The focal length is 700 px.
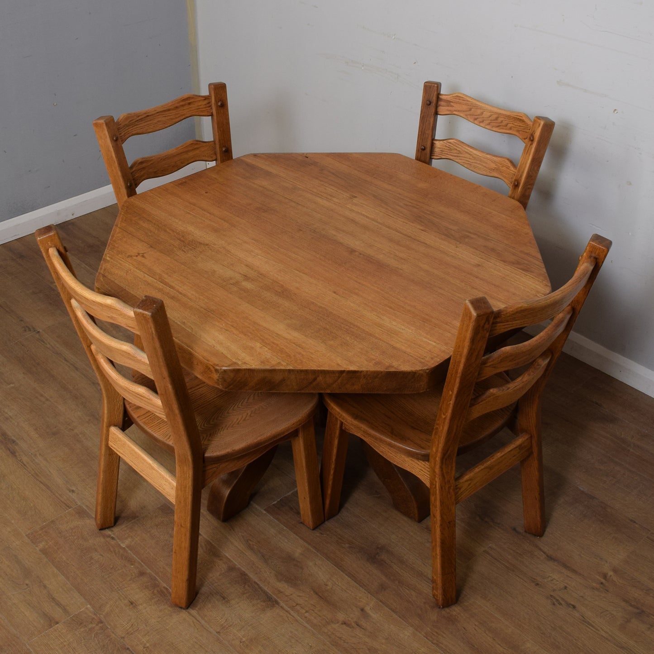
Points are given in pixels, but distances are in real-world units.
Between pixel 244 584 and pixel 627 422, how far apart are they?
1.35 metres

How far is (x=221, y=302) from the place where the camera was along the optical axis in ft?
5.01

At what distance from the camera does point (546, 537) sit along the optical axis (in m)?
1.91

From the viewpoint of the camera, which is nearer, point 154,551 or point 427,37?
point 154,551

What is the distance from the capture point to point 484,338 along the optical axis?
1253 millimetres

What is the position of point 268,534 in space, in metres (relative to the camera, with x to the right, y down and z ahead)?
(-0.16, 0.56, 1.88)

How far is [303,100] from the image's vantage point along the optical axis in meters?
3.04

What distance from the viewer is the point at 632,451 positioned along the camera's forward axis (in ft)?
7.18

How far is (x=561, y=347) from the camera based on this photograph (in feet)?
5.23

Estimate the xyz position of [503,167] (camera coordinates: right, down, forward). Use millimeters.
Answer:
(526, -475, 2086)

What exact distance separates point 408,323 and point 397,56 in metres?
1.52

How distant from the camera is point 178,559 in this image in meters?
1.63

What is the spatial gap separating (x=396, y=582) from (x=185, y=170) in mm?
2505

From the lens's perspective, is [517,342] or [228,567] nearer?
[228,567]

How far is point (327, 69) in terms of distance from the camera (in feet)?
9.46

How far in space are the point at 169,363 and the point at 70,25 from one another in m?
2.19

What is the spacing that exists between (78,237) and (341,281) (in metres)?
1.86

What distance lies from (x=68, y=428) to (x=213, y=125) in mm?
1050

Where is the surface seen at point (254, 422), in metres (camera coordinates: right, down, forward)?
(-0.17, 0.22, 1.60)

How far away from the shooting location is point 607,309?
8.00ft

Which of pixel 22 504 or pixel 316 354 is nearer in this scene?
pixel 316 354

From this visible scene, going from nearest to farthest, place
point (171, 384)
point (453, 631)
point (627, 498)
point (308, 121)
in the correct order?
point (171, 384)
point (453, 631)
point (627, 498)
point (308, 121)

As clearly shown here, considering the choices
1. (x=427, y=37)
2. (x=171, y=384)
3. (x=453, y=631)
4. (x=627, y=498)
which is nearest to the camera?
(x=171, y=384)
